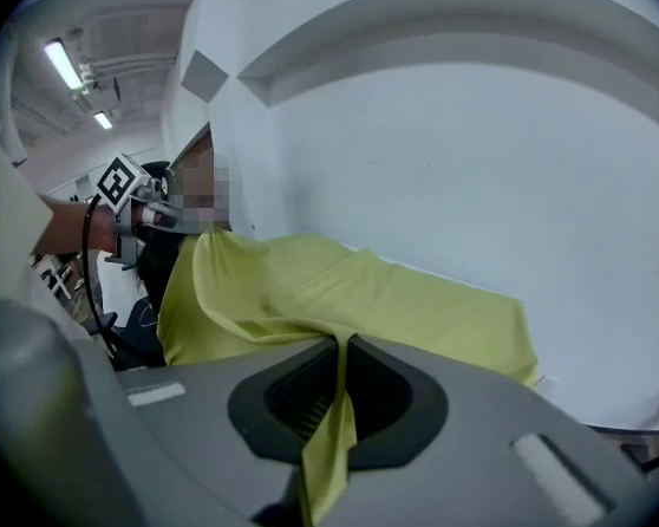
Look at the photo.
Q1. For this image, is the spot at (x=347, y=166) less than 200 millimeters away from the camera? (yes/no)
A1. no

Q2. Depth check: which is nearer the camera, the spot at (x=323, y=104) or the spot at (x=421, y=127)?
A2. the spot at (x=421, y=127)

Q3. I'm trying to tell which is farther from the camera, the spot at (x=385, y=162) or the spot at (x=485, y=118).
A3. the spot at (x=385, y=162)

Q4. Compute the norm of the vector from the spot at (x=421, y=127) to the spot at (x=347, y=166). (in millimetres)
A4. about 282 millimeters

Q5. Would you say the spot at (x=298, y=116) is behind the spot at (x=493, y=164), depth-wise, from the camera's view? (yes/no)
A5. yes

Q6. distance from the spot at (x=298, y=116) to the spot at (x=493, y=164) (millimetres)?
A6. about 729 millimeters

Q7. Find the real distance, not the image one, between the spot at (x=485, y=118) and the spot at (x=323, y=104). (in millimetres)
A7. about 535 millimeters

